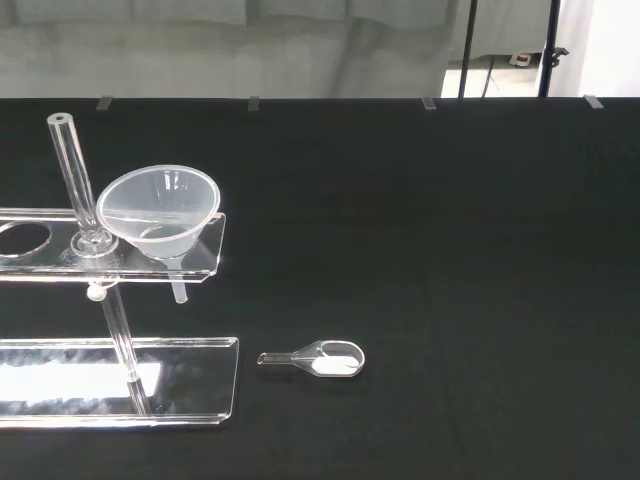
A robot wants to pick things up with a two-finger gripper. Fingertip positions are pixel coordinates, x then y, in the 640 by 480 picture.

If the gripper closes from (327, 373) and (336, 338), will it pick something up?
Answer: Yes

